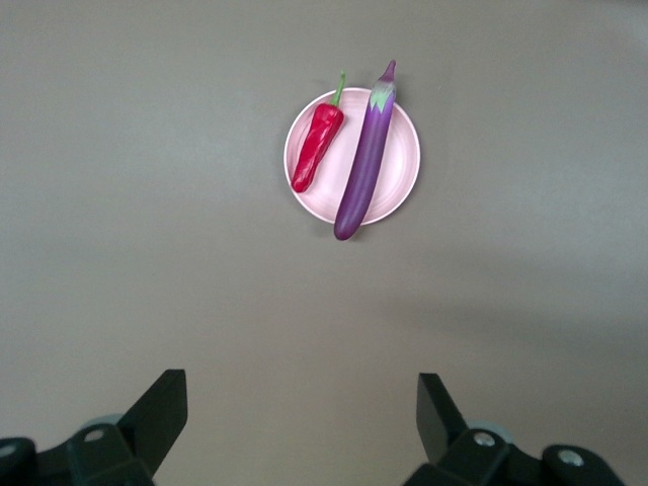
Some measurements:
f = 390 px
(1) Camera distance of the spot at pixel [45, 68]? A rough figure will do.
Solution: 0.63m
(2) How far away does the spot at pixel [510, 393] sit from the point where this was shot? A rough figure will do.
Solution: 0.62m
(3) In the actual world, the spot at pixel [45, 68] is how far from the spot at pixel [33, 457]? A rough figure will do.
Solution: 0.73m
(4) What distance is the spot at pixel [417, 233] from the camera at? A rough figure will do.
Solution: 0.61m
(5) Depth difference? the spot at pixel [36, 95] vs. the spot at pixel [33, 457]. A rough figure will do.
Solution: 0.53m
